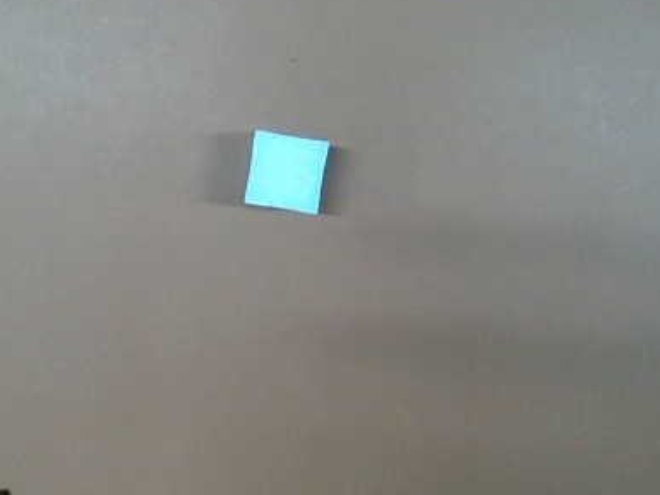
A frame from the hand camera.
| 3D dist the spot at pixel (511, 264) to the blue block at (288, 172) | 234 mm |
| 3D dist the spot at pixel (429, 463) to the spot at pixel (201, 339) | 255 mm |
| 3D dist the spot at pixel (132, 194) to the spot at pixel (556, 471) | 490 mm |
